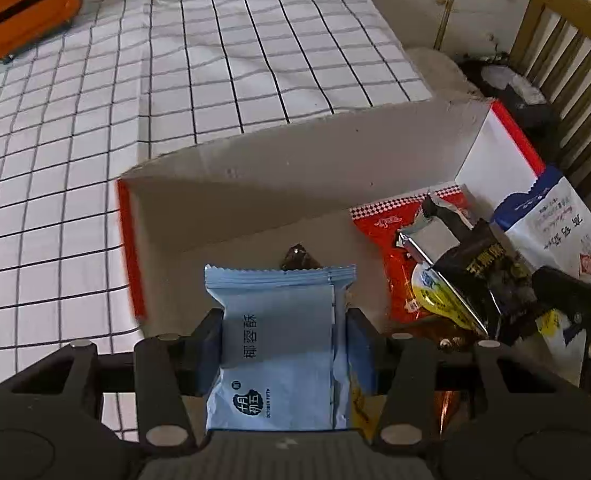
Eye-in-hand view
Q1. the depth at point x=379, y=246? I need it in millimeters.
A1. 305 mm.

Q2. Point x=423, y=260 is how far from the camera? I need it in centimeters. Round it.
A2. 26 cm.

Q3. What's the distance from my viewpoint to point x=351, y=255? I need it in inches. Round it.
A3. 13 in.

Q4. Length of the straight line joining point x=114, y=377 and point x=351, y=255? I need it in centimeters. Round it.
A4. 25 cm.

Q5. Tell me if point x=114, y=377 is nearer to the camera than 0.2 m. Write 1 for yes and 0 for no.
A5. 1

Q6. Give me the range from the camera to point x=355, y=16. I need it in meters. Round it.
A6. 0.50 m.

